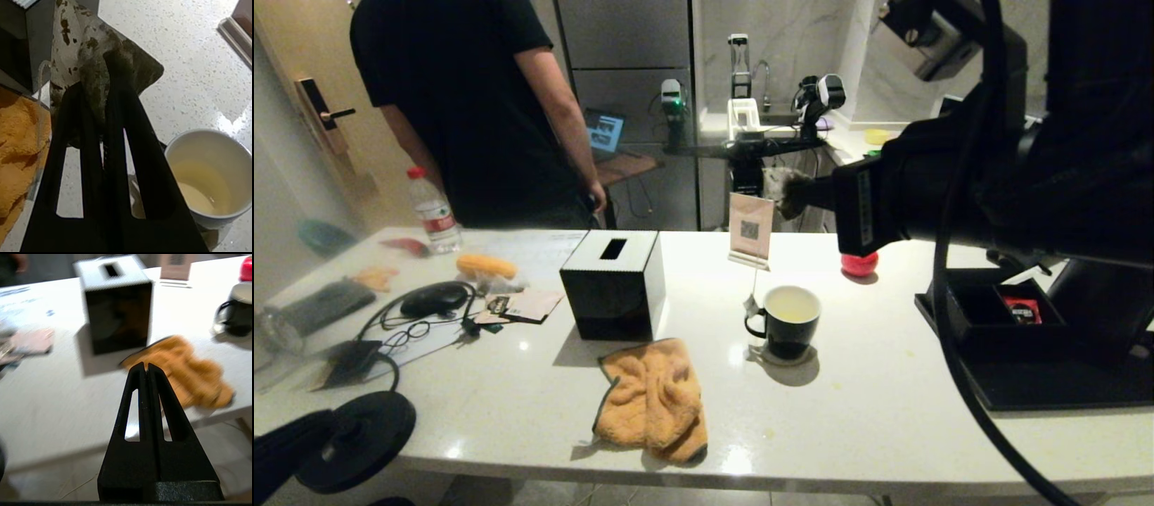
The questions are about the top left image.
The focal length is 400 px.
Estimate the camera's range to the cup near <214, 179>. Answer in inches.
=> Roughly 17.8in.
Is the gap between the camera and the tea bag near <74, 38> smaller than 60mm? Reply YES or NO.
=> NO.
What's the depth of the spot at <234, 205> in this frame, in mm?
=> Roughly 416mm.
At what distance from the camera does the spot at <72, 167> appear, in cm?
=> Roughly 47.7cm.
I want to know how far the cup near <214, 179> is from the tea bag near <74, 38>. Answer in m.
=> Roughly 0.364m.
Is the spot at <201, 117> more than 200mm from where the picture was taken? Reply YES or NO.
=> YES.
